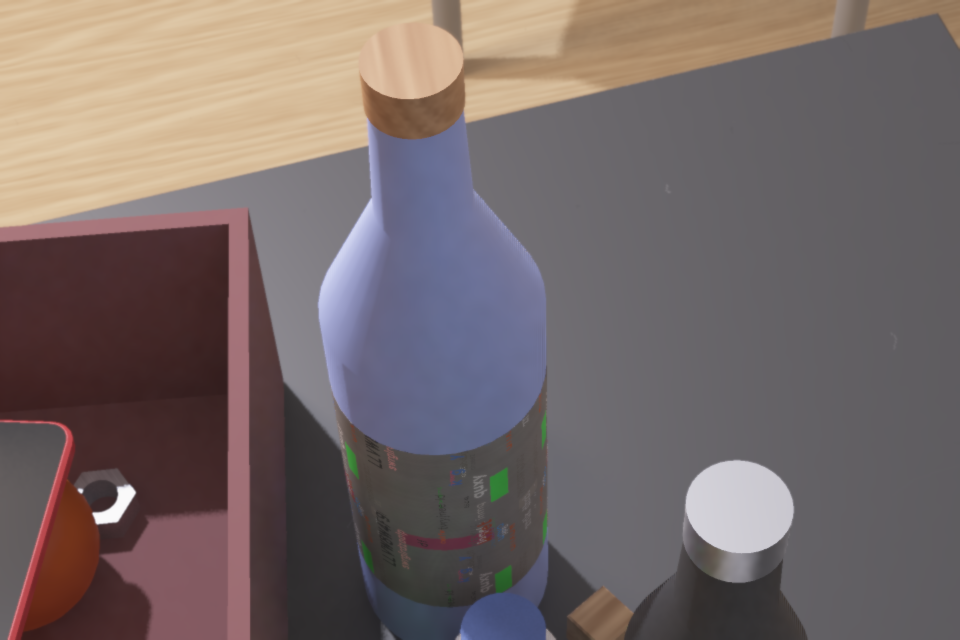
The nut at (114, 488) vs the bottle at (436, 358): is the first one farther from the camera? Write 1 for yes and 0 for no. 1
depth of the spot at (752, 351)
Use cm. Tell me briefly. Around 84.4 centimeters.
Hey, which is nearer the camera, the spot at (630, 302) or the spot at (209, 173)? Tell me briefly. It looks like the spot at (630, 302) is nearer.
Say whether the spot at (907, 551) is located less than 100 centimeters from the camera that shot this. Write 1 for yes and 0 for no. 1
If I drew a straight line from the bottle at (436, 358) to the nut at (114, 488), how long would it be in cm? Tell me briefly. 24.6 centimeters or so.
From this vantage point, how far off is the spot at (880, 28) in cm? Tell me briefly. Depth: 95.8 centimeters.
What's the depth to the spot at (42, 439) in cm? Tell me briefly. Its depth is about 73.7 centimeters.
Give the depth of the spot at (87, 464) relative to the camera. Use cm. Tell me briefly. Close to 81.5 centimeters.
